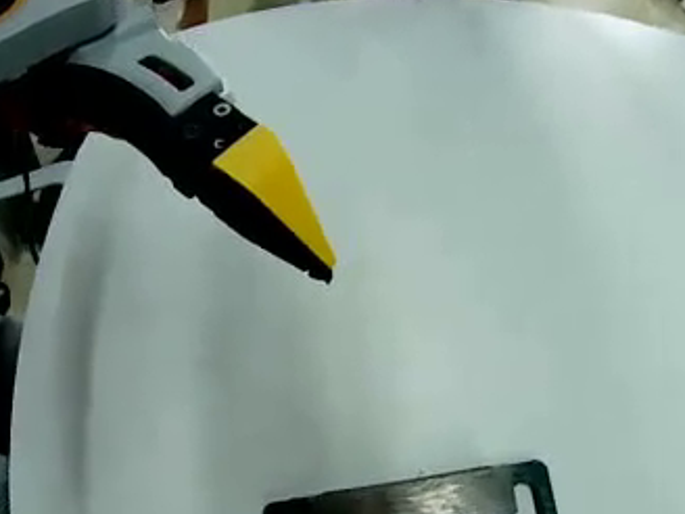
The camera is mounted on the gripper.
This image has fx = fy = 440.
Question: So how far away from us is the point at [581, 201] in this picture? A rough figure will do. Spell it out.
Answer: twenty-seven centimetres

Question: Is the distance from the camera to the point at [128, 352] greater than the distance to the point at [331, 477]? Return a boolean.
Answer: true

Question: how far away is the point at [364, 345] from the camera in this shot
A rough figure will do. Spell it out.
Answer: twenty-three centimetres

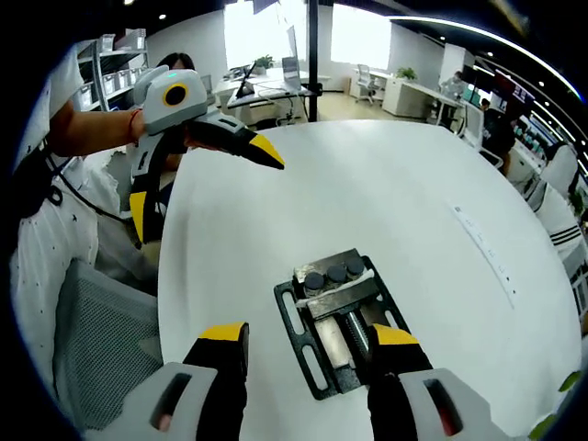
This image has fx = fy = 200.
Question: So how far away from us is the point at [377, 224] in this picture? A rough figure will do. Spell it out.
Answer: thirty-one centimetres

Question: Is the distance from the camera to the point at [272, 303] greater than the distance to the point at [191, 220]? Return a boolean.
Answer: false

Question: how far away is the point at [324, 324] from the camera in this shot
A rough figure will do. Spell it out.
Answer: nineteen centimetres

